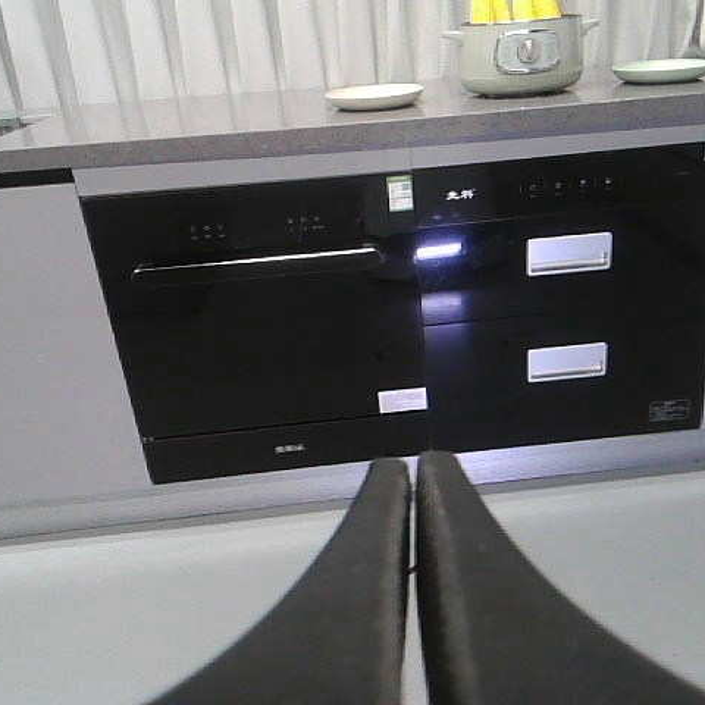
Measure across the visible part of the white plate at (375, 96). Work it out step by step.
True span ≈ 17.6 cm
Opposite edges: (326, 96), (417, 96)
Apparent span = 417 - 326 = 91 px
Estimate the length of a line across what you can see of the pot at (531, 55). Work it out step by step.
True span ≈ 23.2 cm
Opposite edges: (459, 62), (582, 51)
Apparent span = sqrt((582 - 459)^2 + (62 - 51)^2) = 123 px
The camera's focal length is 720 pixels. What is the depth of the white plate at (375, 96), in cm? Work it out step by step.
Distance = focal length * true span / apparent span = 720 * 17.6 / 91 = 139.3 cm
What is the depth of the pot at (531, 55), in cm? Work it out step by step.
Distance = focal length * true span / apparent span = 720 * 23.2 / 123 = 135.8 cm
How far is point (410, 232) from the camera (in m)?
1.35
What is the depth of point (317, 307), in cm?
138.6
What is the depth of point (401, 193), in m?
1.32
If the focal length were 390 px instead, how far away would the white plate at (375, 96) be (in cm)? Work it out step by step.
Distance = focal length * true span / apparent span = 390 * 17.6 / 91 = 75.4 cm
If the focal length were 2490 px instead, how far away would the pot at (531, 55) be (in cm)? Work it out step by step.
Distance = focal length * true span / apparent span = 2490 * 23.2 / 123 = 469.7 cm
